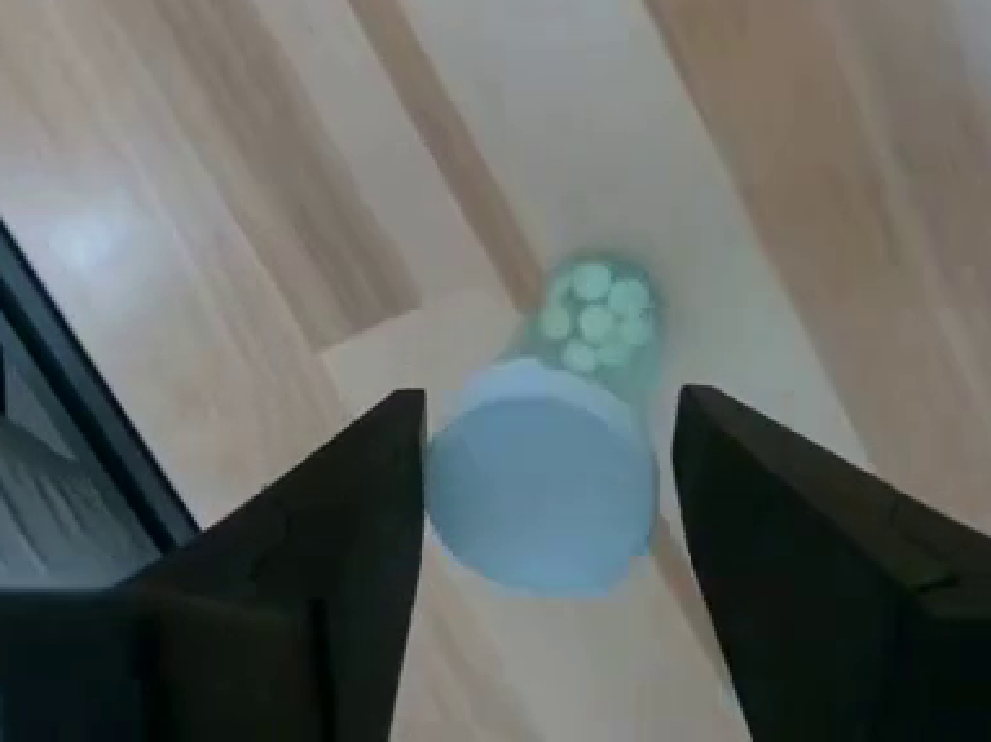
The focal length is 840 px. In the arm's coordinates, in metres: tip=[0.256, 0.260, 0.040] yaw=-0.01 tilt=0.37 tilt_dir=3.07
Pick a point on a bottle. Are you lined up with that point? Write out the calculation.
Bottle: pixel (547, 458)
Where the gripper would land: (553, 423)
Gap right in the picture ≈ 0.003 m
Gap up in the picture ≈ 0.003 m
Picture right, in the arm's axes = (cos(yaw), sin(yaw)) = (cos(-0.01), sin(-0.01)) = (1.000, -0.010)
Picture up, in the arm's axes = (-sin(yaw), cos(yaw)) = (0.010, 1.000)
Move = gap right × picture right + gap up × picture up = 0.003 × (1.000, -0.010) + 0.003 × (0.010, 1.000) = (0.003, 0.003) m
Goal = tip + move = (0.256, 0.260) + (0.003, 0.003) = (0.259, 0.263) m
Distance to move = √(0.003² + 0.003²) = 0.004 m
Lined up (within 0.02 m)? 0.004 < 0.02, so yes
